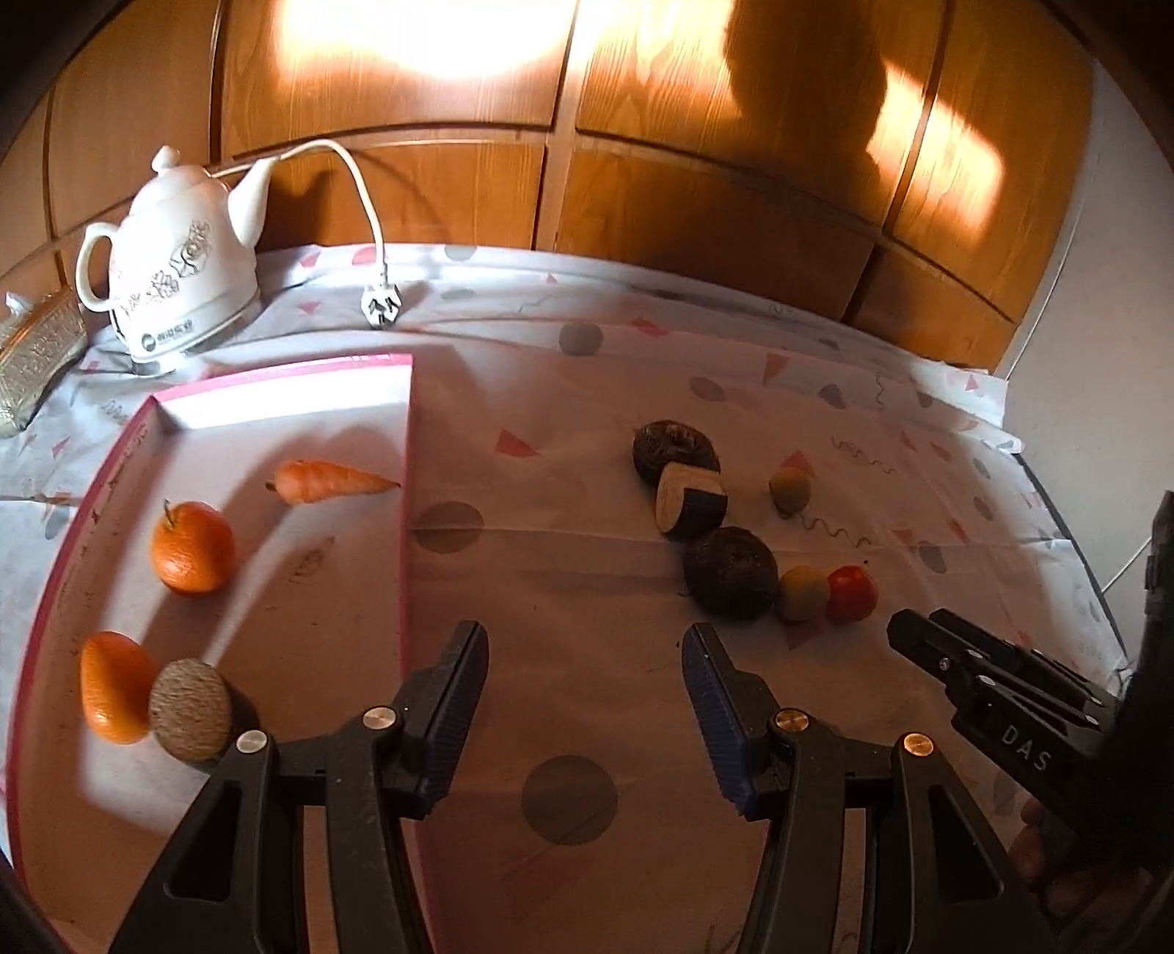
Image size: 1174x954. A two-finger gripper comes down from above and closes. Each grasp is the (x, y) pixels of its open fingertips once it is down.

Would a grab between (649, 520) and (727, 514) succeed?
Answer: Yes

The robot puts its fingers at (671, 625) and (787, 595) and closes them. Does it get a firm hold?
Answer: No

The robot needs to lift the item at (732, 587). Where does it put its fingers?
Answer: [[635, 525], [740, 523]]

